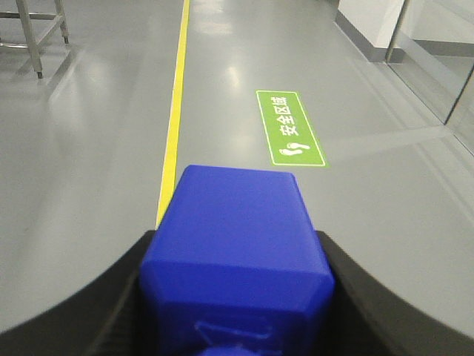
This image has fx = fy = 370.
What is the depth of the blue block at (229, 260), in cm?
9.5
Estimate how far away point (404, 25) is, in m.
2.747
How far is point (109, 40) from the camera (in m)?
2.795
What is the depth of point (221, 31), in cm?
317.9
